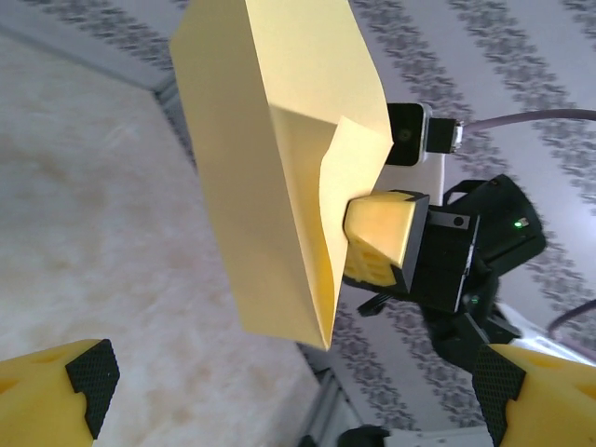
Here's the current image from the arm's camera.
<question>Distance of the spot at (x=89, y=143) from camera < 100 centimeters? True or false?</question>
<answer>true</answer>
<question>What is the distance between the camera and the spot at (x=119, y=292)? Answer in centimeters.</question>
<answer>Looks like 43.3 centimeters.</answer>
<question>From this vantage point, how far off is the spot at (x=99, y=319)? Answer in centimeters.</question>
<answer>The spot at (x=99, y=319) sits about 39.1 centimeters away.</answer>
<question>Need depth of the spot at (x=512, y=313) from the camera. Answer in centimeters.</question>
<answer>I'd estimate 36.1 centimeters.</answer>
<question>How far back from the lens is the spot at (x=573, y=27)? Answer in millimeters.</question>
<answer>Its depth is about 613 millimeters.</answer>
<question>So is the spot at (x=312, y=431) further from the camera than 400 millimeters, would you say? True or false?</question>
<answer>true</answer>
